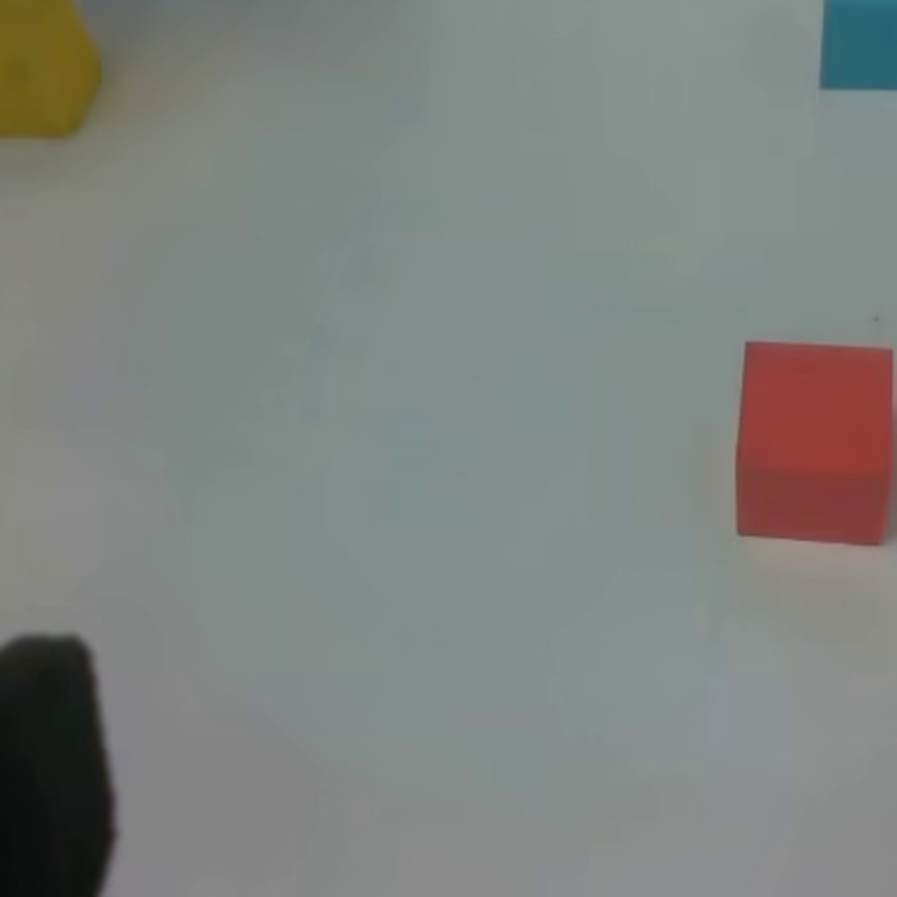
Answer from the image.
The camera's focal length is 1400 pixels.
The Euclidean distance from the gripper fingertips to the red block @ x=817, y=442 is 26 centimeters.
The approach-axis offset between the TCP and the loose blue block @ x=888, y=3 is 37 centimeters.
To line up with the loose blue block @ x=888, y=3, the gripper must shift right.
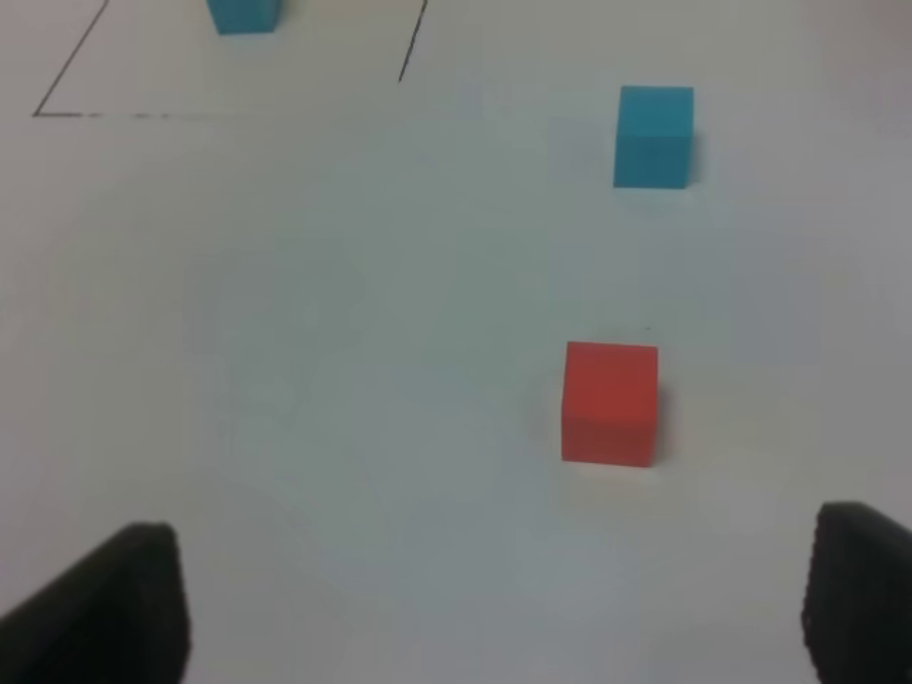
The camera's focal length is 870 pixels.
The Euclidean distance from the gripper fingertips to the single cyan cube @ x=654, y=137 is 39 centimeters.
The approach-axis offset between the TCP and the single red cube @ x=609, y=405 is 23 centimeters.
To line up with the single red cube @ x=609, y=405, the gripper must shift right.
